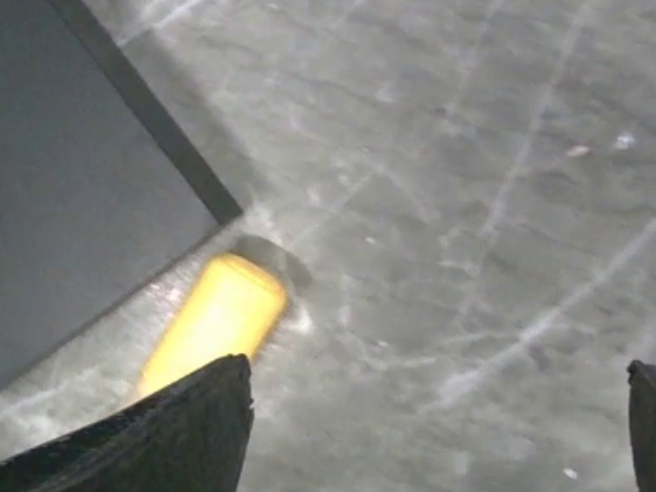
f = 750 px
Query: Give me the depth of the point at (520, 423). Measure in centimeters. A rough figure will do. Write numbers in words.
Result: Twenty-two centimetres
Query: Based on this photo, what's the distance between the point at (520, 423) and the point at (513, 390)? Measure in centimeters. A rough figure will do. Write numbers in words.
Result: One centimetre
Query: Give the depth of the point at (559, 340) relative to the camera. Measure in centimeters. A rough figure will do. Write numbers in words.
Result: Twenty-one centimetres
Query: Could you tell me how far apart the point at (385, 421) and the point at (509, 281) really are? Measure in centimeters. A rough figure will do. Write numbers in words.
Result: Six centimetres
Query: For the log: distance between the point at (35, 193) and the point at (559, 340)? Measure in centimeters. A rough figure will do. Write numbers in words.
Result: Fifteen centimetres
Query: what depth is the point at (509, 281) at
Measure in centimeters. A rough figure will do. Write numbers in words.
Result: Twenty-one centimetres
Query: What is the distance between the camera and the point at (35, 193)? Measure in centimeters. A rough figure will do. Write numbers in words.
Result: Twenty centimetres
